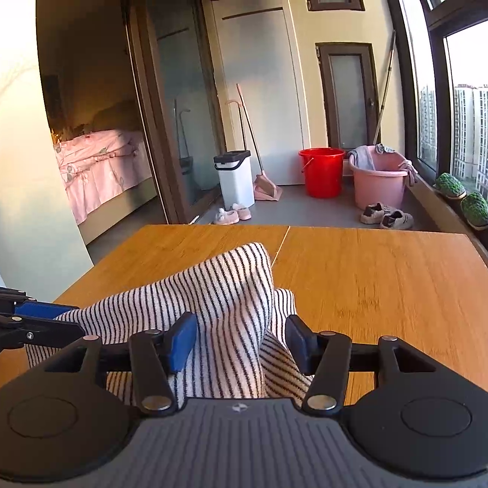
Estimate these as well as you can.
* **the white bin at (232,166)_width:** 0.23 m
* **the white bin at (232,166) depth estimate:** 1.73 m
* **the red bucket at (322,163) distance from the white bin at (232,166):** 0.62 m
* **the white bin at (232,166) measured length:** 0.35 m
